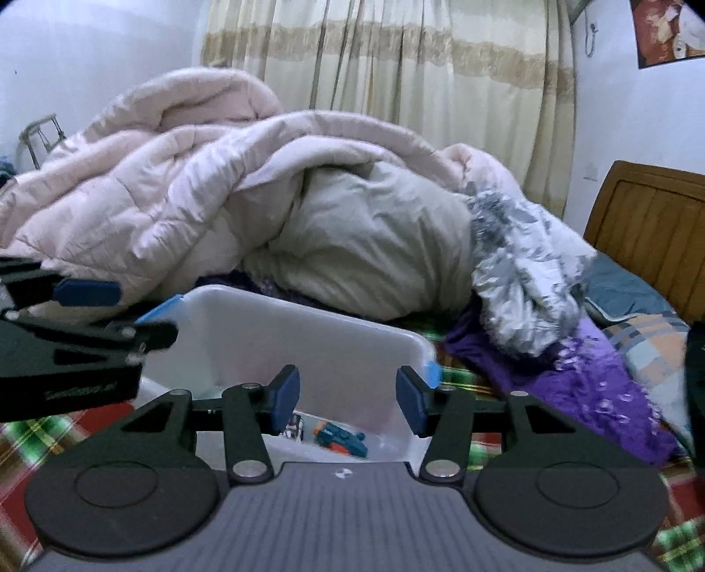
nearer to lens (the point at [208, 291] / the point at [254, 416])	The point at [254, 416].
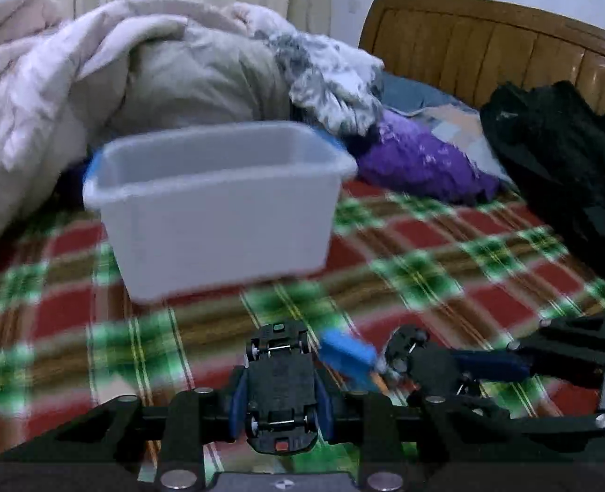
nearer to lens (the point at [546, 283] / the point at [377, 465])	The point at [377, 465].
